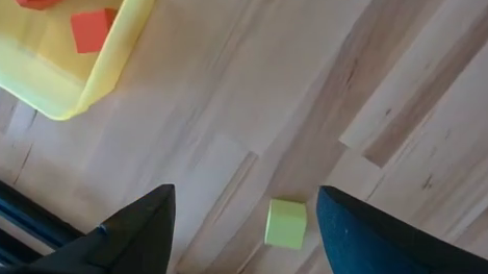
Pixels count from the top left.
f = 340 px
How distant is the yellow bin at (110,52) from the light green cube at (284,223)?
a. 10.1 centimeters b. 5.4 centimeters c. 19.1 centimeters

c. 19.1 centimeters

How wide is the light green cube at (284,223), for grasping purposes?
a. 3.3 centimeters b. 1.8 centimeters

a. 3.3 centimeters

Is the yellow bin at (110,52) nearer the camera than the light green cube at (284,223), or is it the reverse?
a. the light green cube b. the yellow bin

b. the yellow bin

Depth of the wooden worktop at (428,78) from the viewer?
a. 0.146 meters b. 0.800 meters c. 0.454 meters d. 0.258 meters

d. 0.258 meters

